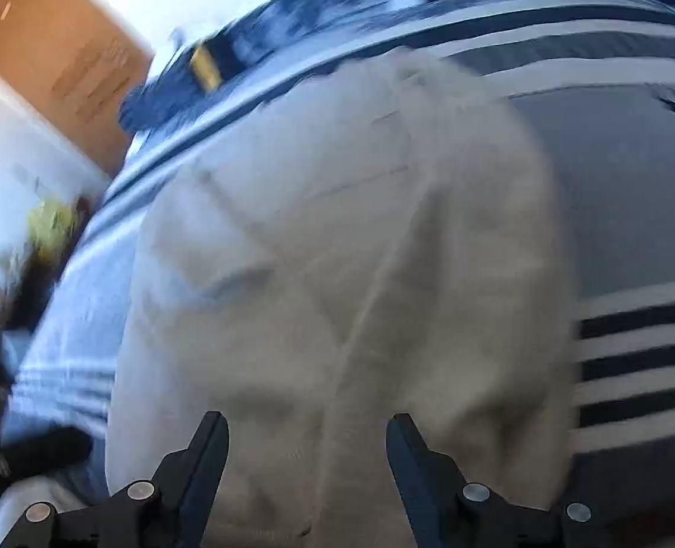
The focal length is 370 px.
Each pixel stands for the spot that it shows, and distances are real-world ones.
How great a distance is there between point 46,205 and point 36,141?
3.197 feet

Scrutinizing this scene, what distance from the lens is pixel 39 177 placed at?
5.869ft

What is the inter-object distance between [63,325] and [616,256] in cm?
74.7

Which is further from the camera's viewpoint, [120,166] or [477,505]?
[120,166]

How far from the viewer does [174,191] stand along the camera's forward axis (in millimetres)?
481

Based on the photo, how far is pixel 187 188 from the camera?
47.8cm

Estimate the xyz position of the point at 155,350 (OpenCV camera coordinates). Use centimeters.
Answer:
(-17.2, 6.9, 31.1)

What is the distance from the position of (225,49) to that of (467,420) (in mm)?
1057

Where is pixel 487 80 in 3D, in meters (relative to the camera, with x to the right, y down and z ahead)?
(0.165, -0.216, 0.338)

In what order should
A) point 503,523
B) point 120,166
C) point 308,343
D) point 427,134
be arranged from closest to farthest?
point 503,523, point 308,343, point 427,134, point 120,166

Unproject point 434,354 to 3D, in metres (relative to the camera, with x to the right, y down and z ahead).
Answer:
(0.050, 0.040, 0.181)

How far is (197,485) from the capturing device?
7.6 centimetres

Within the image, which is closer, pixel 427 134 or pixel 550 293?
pixel 550 293

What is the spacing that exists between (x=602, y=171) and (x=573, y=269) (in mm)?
98

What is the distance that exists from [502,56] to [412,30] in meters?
0.25

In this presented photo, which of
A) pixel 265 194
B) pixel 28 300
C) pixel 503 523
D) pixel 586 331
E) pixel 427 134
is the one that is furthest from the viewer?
pixel 28 300

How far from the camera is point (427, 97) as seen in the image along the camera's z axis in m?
0.34

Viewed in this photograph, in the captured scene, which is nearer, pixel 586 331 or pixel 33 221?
pixel 586 331

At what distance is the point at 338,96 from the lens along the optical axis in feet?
1.45

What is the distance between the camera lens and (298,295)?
0.27m

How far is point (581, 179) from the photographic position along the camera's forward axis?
0.22 m

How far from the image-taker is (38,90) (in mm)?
1621

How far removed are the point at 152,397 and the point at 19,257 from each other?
174.4 centimetres
